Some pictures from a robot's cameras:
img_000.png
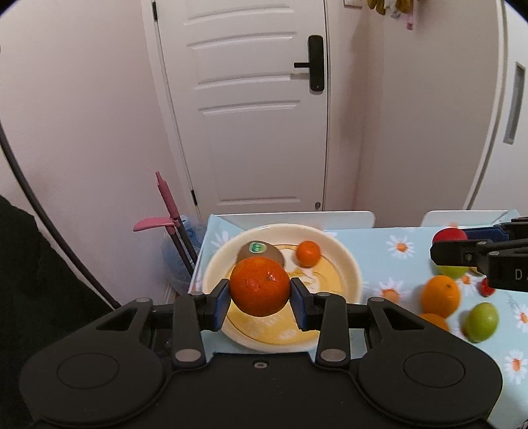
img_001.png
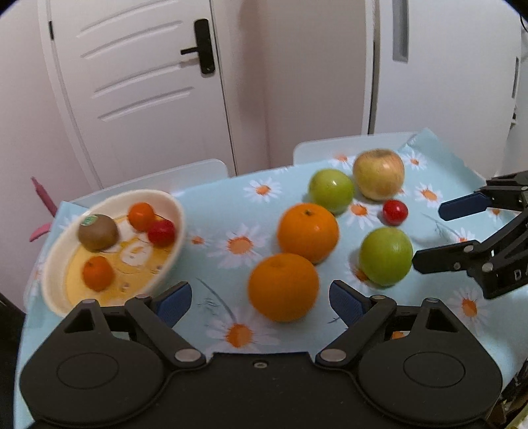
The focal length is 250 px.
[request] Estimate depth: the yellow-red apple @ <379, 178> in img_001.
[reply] It's about 27.1 cm away.
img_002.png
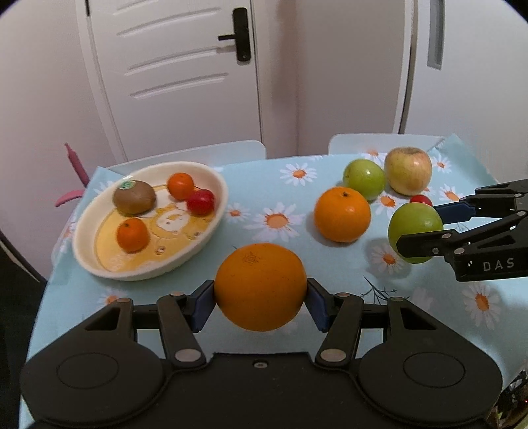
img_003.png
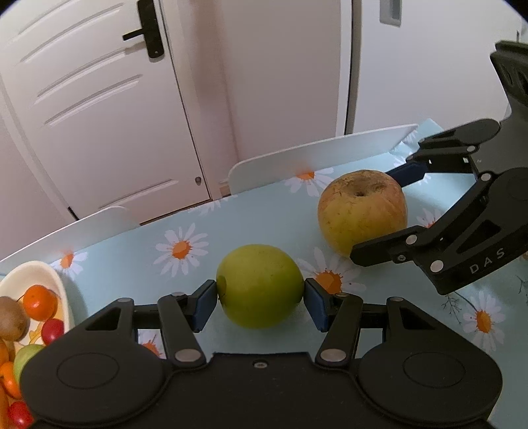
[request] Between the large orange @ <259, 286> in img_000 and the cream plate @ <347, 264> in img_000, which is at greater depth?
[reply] It would be the cream plate.
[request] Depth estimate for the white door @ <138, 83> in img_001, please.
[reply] It's 88.5 cm away.
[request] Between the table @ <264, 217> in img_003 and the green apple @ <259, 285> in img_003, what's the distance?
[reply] 11.3 cm or so.
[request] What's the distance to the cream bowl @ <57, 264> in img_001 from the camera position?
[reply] Close to 23.6 cm.
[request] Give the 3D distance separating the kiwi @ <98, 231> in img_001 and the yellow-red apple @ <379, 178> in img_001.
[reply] Close to 34.9 cm.
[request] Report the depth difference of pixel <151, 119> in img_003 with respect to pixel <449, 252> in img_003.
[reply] 83.0 cm.
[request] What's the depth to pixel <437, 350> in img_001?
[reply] Looks like 5.2 cm.
